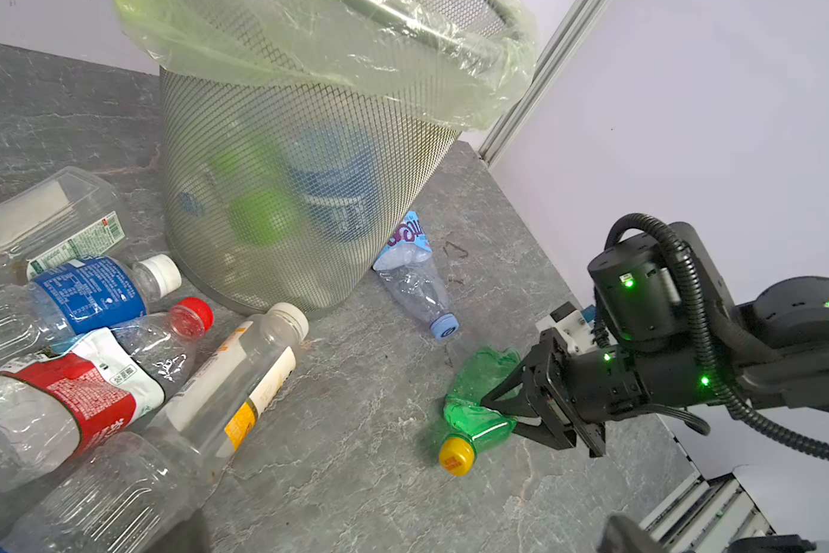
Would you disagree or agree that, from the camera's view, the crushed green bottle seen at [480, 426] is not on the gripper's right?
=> disagree
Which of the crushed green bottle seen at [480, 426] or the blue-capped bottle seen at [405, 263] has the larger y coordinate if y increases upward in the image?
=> the blue-capped bottle
